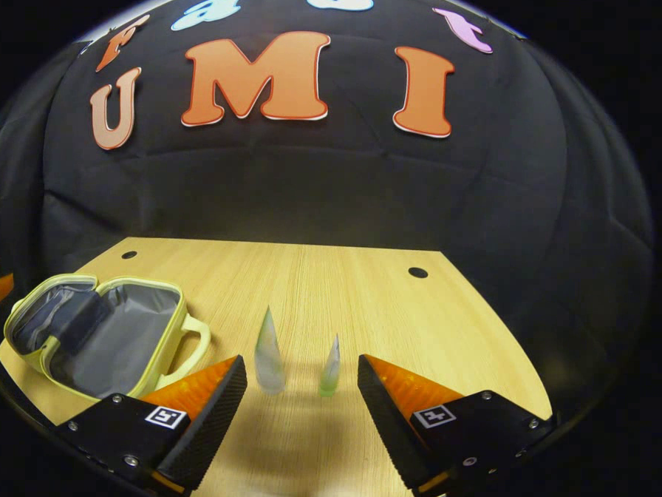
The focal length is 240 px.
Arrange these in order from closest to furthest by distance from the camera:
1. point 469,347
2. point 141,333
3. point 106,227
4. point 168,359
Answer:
point 168,359 < point 141,333 < point 469,347 < point 106,227

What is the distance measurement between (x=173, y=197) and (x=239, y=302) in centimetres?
40.0

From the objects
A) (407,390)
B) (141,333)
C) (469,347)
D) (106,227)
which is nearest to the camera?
(407,390)

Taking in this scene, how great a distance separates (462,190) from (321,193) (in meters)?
0.389

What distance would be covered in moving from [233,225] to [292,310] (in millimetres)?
336

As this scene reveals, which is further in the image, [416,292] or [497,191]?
[497,191]

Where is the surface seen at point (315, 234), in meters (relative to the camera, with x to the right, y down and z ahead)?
(-0.040, -0.044, 0.632)

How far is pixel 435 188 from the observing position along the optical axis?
1.848 feet

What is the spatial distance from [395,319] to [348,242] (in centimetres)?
29.7

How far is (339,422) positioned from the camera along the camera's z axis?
0.224 metres

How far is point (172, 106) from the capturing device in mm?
388

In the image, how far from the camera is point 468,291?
1.671 ft

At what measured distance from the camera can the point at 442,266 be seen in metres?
0.614

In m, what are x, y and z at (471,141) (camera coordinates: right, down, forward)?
(0.378, -0.315, 0.482)

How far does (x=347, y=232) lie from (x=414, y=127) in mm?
359

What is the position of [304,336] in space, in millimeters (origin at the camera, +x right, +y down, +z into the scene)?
(-40, 164, 365)

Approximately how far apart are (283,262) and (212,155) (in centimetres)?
35.2

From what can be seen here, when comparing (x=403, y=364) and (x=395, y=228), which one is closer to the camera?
(x=403, y=364)

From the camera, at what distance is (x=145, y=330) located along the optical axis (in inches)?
11.38

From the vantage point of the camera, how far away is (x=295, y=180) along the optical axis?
0.543 m

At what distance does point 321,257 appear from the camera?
60.7 cm

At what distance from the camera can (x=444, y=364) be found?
317mm
